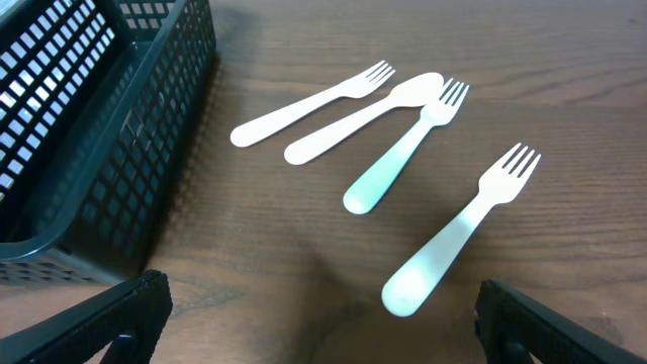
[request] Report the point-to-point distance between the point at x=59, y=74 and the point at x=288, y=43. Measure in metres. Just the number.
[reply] 0.208
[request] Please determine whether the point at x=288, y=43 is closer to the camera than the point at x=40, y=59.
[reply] no
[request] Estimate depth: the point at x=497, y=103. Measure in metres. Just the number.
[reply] 0.289
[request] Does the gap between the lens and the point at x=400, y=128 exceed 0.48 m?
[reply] no
